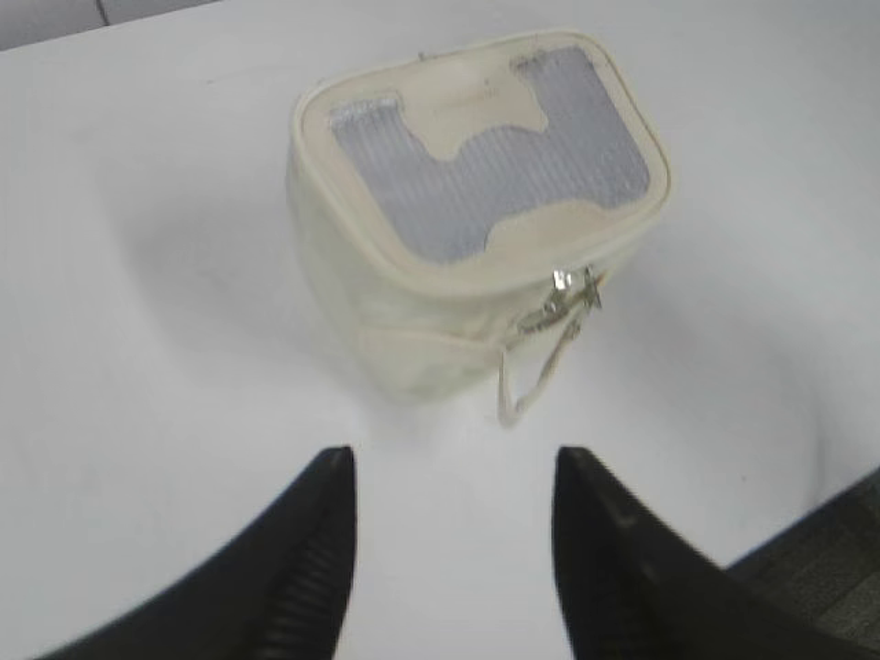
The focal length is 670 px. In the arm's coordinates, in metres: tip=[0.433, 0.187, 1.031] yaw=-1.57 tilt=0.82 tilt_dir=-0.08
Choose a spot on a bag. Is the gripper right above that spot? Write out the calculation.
Bag: at (468, 208)
Where the gripper would land: (404, 595)
Offset right in the image ≈ 0.022 m
Offset up in the image ≈ 0.170 m
Image right, in the arm's axes = (cos(yaw), sin(yaw)) = (cos(-1.57), sin(-1.57)) = (0.001, -1.000)
Image up, in the arm's axes = (-sin(yaw), cos(yaw)) = (1.000, 0.001)
Move = offset right × image right + offset up × image up = 0.022 × (0.001, -1.000) + 0.170 × (1.000, 0.001) = (0.170, -0.022) m
Goal = tip + move = (0.433, 0.187) + (0.170, -0.022) = (0.603, 0.165) m
Distance to move = √(0.170² + (-0.022)²) = 0.171 m
Lined up (within 0.02 m)? 0.171 ≥ 0.02, so no
